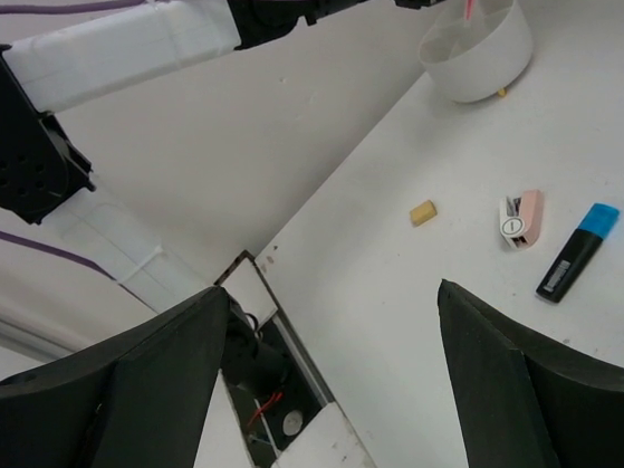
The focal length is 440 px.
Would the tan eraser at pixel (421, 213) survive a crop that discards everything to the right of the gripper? no
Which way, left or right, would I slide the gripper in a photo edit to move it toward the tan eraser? right
